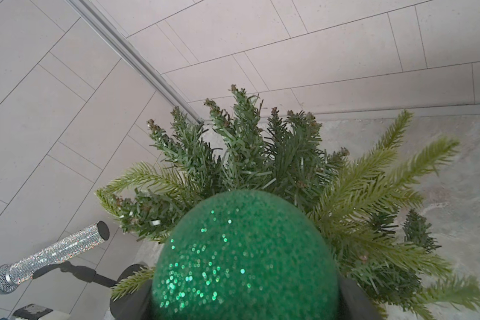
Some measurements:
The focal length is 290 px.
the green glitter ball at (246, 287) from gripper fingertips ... 0.029 m.
